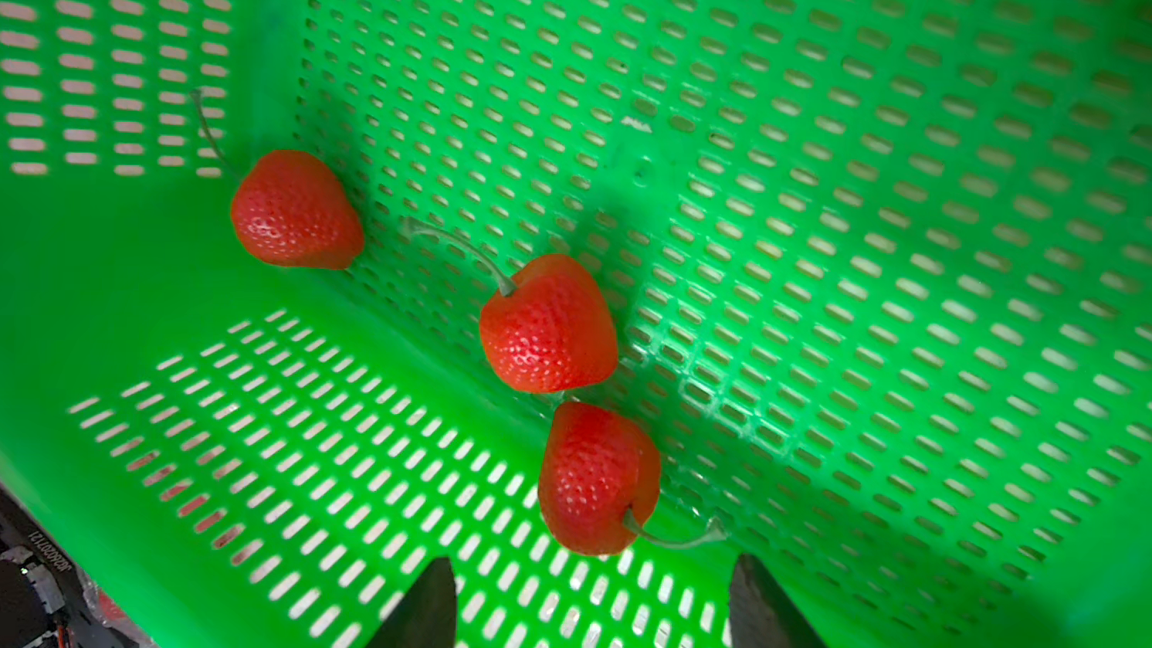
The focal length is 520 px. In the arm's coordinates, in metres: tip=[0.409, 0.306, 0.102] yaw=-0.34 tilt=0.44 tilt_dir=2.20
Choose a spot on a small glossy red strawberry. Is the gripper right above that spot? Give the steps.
Small glossy red strawberry: at (601, 458)
Going straight down, the gripper lands at: (675, 412)
Offset right in the picture ≈ -0.019 m
Offset up in the picture ≈ -0.008 m
Picture right, in the arm's axes = (cos(yaw), sin(yaw)) = (cos(-0.34), sin(-0.34)) = (0.943, -0.333)
Picture up, in the arm's axes = (-sin(yaw), cos(yaw)) = (0.333, 0.943)
Move = offset right × picture right + offset up × picture up = -0.019 × (0.943, -0.333) + (-0.008) × (0.333, 0.943) = (-0.021, -0.001) m
Goal = tip + move = (0.409, 0.306) + (-0.021, -0.001) = (0.388, 0.305) m
Length of the move = √((-0.021)² + (-0.001)²) = 0.021 m
Lined up (within 0.02 m)? 0.021 ≥ 0.02, so no
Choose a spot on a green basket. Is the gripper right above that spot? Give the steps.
Green basket: at (941, 217)
Going straight down, the gripper lands at: (675, 412)
Offset right in the picture ≈ 0.065 m
Offset up in the picture ≈ 0.061 m
Picture right, in the arm's axes = (cos(yaw), sin(yaw)) = (cos(-0.34), sin(-0.34)) = (0.943, -0.333)
Picture up, in the arm's axes = (-sin(yaw), cos(yaw)) = (0.333, 0.943)
Move = offset right × picture right + offset up × picture up = 0.065 × (0.943, -0.333) + 0.061 × (0.333, 0.943) = (0.082, 0.036) m
Goal = tip + move = (0.409, 0.306) + (0.082, 0.036) = (0.491, 0.342) m
Length of the move = √(0.082² + 0.036²) = 0.090 m
Lined up (within 0.02 m)? 0.090 ≥ 0.02, so no
